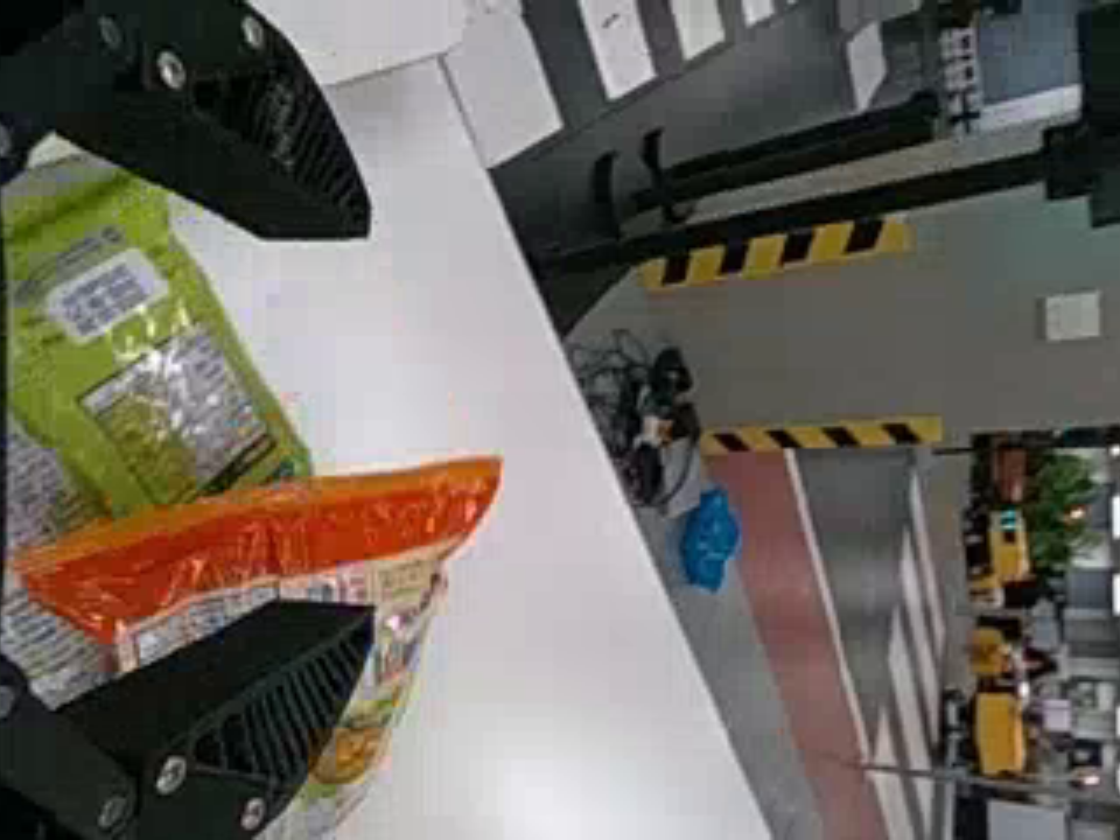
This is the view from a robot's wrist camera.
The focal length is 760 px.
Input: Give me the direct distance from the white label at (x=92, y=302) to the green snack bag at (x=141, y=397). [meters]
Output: 0.037 m.
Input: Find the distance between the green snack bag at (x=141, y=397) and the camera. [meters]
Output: 0.285 m.
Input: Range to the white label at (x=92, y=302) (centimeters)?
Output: 27.2 cm.
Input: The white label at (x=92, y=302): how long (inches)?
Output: 1.5 in.
